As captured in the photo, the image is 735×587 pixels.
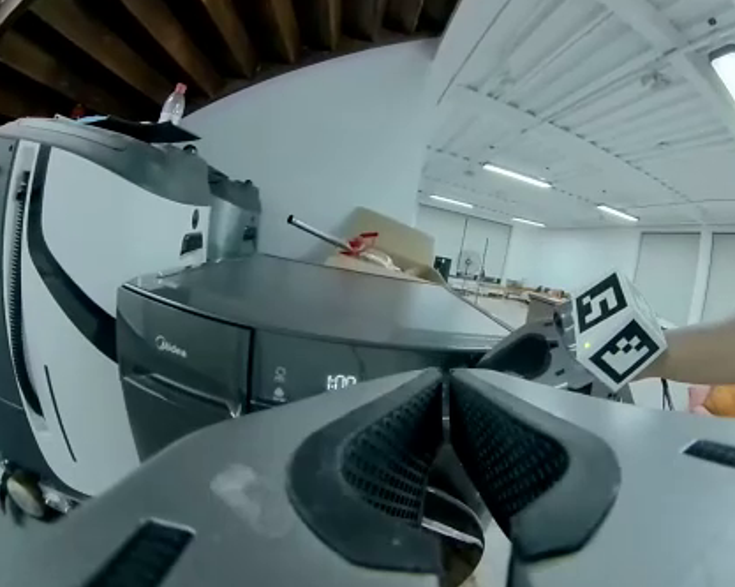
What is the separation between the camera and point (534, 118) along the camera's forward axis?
2.025 meters

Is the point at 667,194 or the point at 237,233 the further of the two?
the point at 667,194

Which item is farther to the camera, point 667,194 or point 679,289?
point 679,289

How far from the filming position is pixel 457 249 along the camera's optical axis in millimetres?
5628

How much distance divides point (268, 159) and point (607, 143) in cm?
344.2

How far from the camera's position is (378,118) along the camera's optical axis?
5.071ft

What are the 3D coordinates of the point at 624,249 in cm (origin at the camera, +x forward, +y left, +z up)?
(375.9, -515.6, 68.3)

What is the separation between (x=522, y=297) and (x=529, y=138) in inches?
154.37

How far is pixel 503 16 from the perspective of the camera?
995 millimetres

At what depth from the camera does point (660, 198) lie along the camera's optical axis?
2407 millimetres

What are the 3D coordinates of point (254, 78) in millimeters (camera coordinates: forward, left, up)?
(1340, 790, 1275)

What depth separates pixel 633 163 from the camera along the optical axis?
199.9cm

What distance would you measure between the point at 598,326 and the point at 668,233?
6.384 metres

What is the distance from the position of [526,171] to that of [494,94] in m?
1.876

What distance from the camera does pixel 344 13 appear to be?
106.9 cm

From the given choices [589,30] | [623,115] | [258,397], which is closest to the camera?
[258,397]

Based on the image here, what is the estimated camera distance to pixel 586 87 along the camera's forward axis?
1.282 m

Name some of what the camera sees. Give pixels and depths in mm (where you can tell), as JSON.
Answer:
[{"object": "white appliance", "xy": [30, 251]}, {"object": "washing machine", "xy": [222, 337], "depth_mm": 300}, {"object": "cardboard box", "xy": [385, 238], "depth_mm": 1644}]
